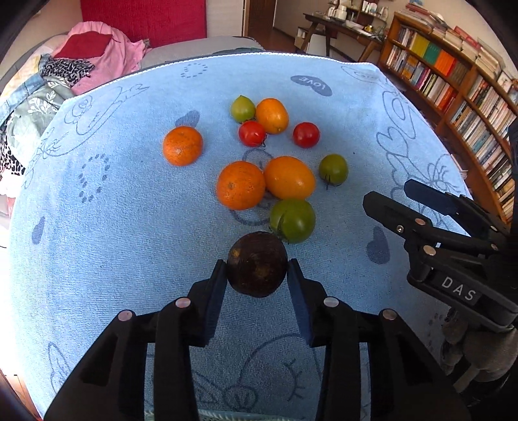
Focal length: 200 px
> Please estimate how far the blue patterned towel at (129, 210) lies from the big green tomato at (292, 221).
Approx. 14.1 centimetres
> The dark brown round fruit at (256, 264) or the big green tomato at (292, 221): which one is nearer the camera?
The dark brown round fruit
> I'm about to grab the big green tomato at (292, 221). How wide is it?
Approx. 3.5 centimetres
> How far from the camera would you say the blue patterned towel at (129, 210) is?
Approx. 15.4 centimetres
